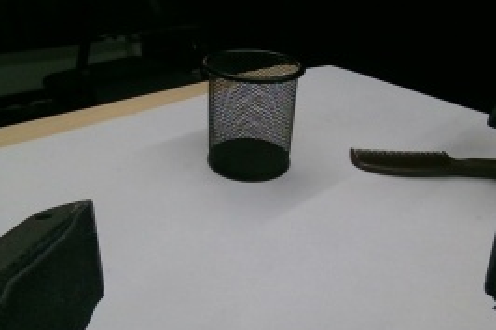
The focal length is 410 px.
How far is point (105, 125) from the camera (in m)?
0.46
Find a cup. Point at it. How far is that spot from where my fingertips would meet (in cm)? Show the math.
Where the fingertips would meet: at (302, 243), depth ≈ 11.4 cm
Cup: at (239, 122), depth ≈ 34.8 cm
Ahead = object depth - fingertip depth = 34.8 - 11.4 = 23.4 cm
Right of the fingertips ≈ -3.4 cm
Down from the fingertips ≈ -8.9 cm
Straight-line distance = sqrt(ahead^2 + right^2 + down^2) = sqrt(23.4^2 + (-3.4)^2 + (-8.9)^2) = 25.3 cm
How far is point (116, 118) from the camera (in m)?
0.48
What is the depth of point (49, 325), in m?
0.07
